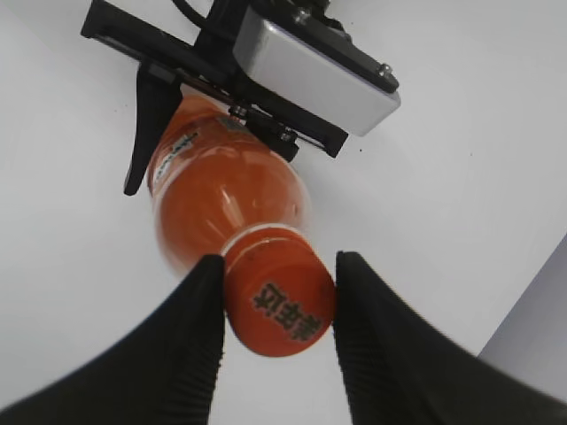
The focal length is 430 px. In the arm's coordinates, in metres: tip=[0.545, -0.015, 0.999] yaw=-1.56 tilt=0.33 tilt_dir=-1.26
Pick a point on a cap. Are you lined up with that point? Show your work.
Cap: at (282, 300)
Spot straight below the gripper: (281, 287)
Error right in the image ≈ -0.004 m
Error up in the image ≈ 0.002 m
Image right, in the arm's axes = (cos(yaw), sin(yaw)) = (cos(-1.56), sin(-1.56)) = (0.011, -1.000)
Image up, in the arm's axes = (-sin(yaw), cos(yaw)) = (1.000, 0.011)
Move = error right · image right + error up · image up = -0.004 · (0.011, -1.000) + 0.002 · (1.000, 0.011) = (0.002, 0.004) m
Goal = tip + move = (0.545, -0.015) + (0.002, 0.004) = (0.547, -0.011) m
Distance to move = √(0.002² + 0.004²) = 0.004 m
Lined up (within 0.02 m)? 0.004 < 0.02, so yes
